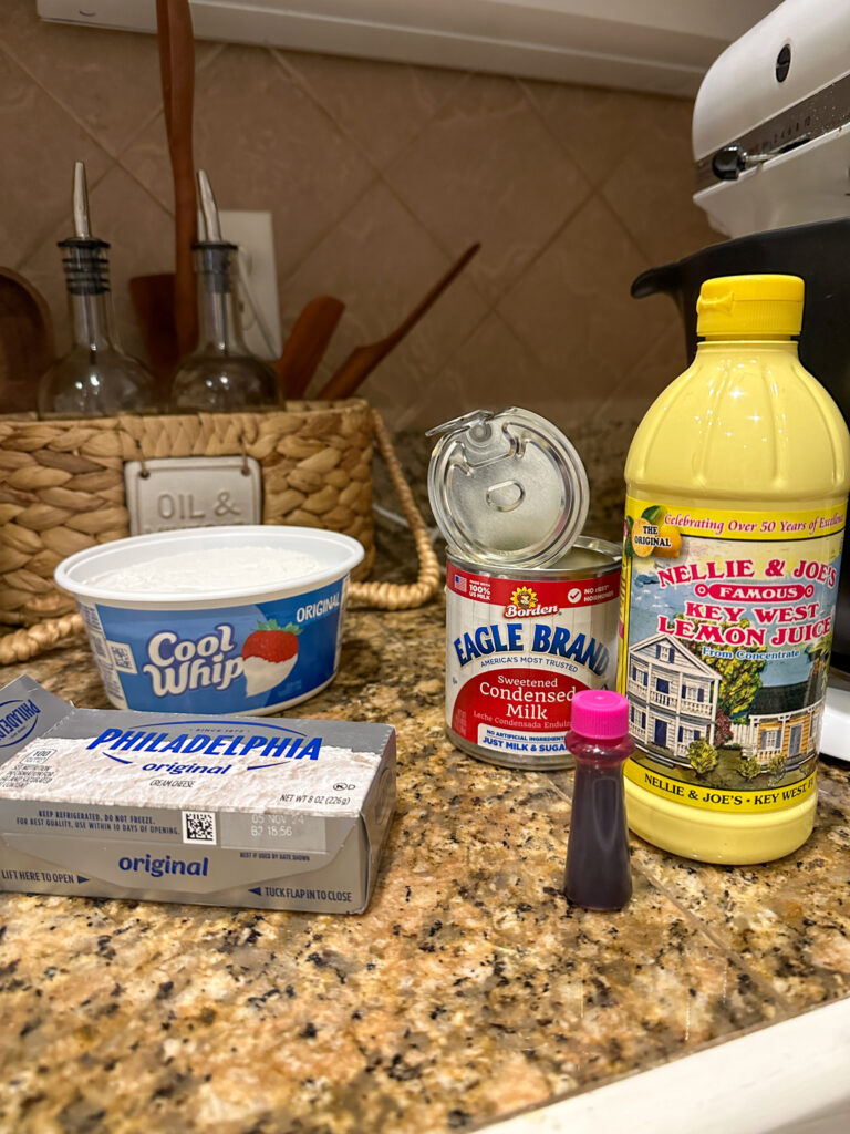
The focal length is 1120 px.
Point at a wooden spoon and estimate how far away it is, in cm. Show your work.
Position in the image: (386, 344)
Endpoints: (325, 398), (479, 247)
Size in pixels = sqrt((479 - 325)**2 + (398 - 247)**2) = 216 px
Actual size ~ 13.9 cm
Distance = focal length * actual size / size in pixels = 1120 * 13.9 / 216 = 72.1 cm
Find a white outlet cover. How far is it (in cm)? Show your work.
Position in the image: (256, 276)
Endpoints: (245, 208), (270, 360)
Size in pixels = sqrt((270 - 245)**2 + (360 - 208)**2) = 154 px
Actual size ~ 10.2 cm
Distance = focal length * actual size / size in pixels = 1120 * 10.2 / 154 = 74.2 cm
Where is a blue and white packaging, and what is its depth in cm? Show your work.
Position in the image: (215, 622)
Endpoints: (87, 627), (341, 618)
Size in pixels = sqrt((341 - 87)**2 + (627 - 618)**2) = 254 px
Actual size ~ 11.4 cm
Distance = focal length * actual size / size in pixels = 1120 * 11.4 / 254 = 50.3 cm
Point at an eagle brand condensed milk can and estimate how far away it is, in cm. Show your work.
Position in the image: (520, 587)
Endpoints: (510, 408), (534, 767)
Size in pixels = sqrt((534 - 510)**2 + (767 - 408)**2) = 360 px
Actual size ~ 15.0 cm
Distance = focal length * actual size / size in pixels = 1120 * 15.0 / 360 = 46.7 cm
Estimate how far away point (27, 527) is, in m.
0.610
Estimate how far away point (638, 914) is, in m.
0.392
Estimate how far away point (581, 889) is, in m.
0.394
